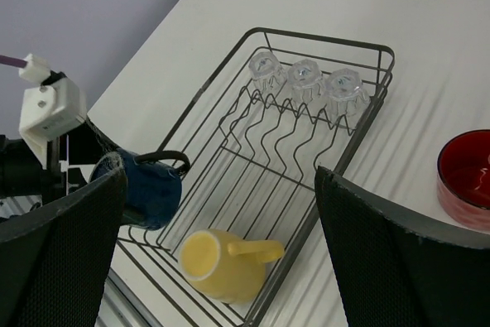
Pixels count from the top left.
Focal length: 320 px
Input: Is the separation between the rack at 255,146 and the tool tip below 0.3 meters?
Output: no
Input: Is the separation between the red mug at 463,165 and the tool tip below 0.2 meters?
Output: no
